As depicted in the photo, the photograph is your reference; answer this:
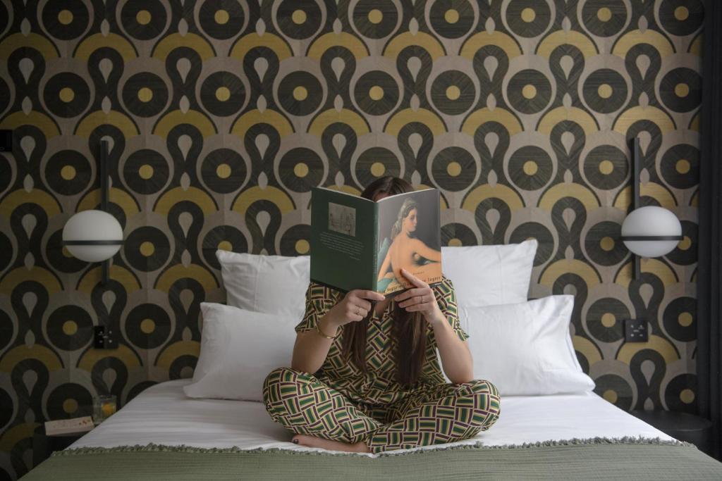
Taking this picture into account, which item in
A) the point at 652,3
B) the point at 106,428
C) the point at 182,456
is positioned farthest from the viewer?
the point at 652,3

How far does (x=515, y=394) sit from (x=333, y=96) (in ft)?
4.76

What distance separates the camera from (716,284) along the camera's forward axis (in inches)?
110

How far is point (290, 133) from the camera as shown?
2.97 metres

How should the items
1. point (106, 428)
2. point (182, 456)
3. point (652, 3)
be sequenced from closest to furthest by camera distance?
point (182, 456), point (106, 428), point (652, 3)

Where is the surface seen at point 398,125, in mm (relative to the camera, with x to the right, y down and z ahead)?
(161, -500, 2965)

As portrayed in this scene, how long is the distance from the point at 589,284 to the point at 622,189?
1.43 feet

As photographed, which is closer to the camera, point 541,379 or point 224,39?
point 541,379

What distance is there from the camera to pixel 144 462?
5.65ft

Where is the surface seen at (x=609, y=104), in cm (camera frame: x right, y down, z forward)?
(108, -59, 296)

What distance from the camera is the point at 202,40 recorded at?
2953 mm

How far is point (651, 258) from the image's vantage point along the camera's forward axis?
297cm

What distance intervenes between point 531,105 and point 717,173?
0.80 metres

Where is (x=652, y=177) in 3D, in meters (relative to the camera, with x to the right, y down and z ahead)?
(1.27, -0.27, 2.96)

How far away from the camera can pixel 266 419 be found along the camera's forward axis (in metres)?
2.23

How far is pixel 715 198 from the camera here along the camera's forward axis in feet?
9.21

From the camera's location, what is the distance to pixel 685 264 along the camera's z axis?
9.75 feet

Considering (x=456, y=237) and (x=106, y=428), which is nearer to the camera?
(x=106, y=428)

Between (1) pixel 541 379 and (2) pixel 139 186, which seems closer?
(1) pixel 541 379

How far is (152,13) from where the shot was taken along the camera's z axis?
2947 mm

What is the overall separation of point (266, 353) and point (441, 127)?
1.24 metres

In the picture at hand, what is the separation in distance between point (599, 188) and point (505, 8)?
2.89 feet

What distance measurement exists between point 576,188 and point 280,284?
4.41 ft
